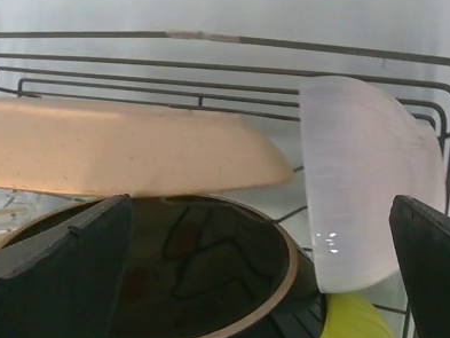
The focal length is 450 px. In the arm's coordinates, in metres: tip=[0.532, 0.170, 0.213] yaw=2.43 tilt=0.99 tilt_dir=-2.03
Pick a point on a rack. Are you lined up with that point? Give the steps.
Rack: at (184, 68)
Spot straight below the gripper: (305, 187)
Gap right in the picture ~ -0.141 m
Gap up in the picture ~ 0.093 m
Picture right, in the arm's axes = (cos(yaw), sin(yaw)) = (cos(2.43), sin(2.43)) = (-0.757, 0.653)
Picture up, in the arm's axes = (-sin(yaw), cos(yaw)) = (-0.653, -0.757)
Move = gap right * picture right + gap up * picture up = -0.141 * (-0.757, 0.653) + 0.093 * (-0.653, -0.757) = (0.046, -0.162) m
Goal = tip + move = (0.532, 0.170) + (0.046, -0.162) = (0.578, 0.008) m
Distance to move = sqrt(0.046**2 + (-0.162)**2) = 0.168 m
Lined up (within 0.02 m)? 0.168 >= 0.02, so no
